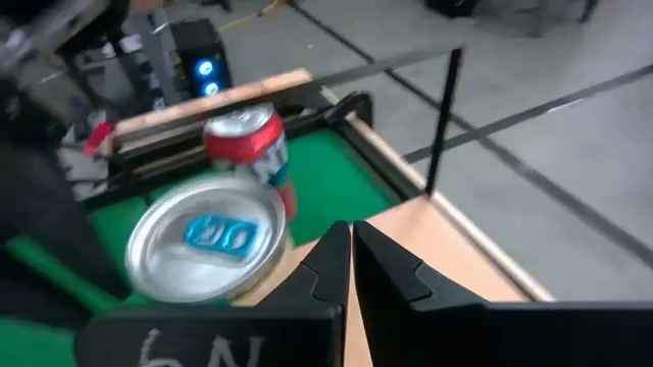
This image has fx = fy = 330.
- Which of the red cola can at (243, 134) or the blue-tab can at (207, 246) would a wiper moving upward from the image's bottom border reach sooner?
[A] the red cola can
[B] the blue-tab can
- B
- For which would a laser rangefinder at the camera measure a shorter light flight time: the blue-tab can at (207, 246) or the red cola can at (243, 134)?
[A] the red cola can
[B] the blue-tab can
- B
- Rebuilding this photo as paper cutout layers, should the blue-tab can at (207, 246) be placed behind the red cola can at (243, 134)?
[A] no
[B] yes
- A
